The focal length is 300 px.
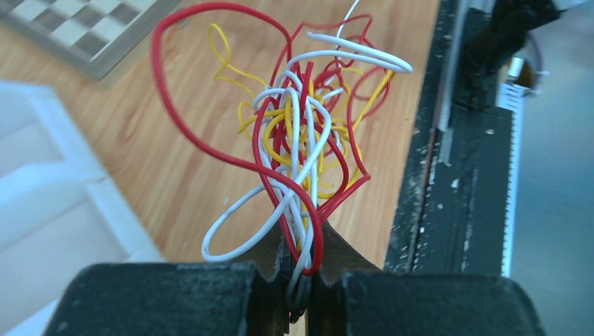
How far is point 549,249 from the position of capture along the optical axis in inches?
16.31

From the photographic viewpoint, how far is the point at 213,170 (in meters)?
0.381

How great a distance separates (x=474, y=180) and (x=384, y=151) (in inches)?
5.32

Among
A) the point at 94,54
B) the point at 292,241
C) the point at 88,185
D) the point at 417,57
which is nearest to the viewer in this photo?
the point at 292,241

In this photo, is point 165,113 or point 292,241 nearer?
point 292,241

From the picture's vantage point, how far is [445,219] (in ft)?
1.335

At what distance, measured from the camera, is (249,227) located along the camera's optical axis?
36.8 centimetres

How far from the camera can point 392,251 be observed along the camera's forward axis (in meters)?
0.390

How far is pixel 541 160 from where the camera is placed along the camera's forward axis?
1.500 ft

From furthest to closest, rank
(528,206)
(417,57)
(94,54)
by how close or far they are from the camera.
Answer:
(417,57) → (528,206) → (94,54)

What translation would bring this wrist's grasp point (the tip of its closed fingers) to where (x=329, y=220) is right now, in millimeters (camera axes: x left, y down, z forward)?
(-36, 45, 235)

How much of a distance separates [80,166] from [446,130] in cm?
47.2

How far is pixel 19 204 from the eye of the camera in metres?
0.277

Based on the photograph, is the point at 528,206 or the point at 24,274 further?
the point at 528,206

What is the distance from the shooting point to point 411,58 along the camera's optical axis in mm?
482

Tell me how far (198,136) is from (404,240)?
30.2 centimetres

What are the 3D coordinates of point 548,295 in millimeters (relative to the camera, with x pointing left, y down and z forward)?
(-325, 165, 395)

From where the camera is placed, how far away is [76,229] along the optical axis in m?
0.336

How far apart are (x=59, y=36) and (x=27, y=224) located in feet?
0.771

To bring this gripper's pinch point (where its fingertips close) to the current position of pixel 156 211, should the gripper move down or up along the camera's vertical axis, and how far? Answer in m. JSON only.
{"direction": "down", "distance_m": 0.031}

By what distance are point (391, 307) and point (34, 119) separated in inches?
18.58

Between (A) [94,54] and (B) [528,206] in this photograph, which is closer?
(A) [94,54]

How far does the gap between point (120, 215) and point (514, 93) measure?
1.932 feet

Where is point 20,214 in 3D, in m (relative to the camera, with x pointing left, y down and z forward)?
(0.274, 0.043, 0.291)

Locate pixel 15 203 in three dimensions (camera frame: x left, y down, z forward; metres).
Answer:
(0.262, 0.030, 0.274)

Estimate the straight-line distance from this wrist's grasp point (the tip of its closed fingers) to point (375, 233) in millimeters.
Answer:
265

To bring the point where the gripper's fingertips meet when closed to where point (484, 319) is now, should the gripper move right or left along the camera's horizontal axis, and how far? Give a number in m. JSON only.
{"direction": "right", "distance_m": 0.020}
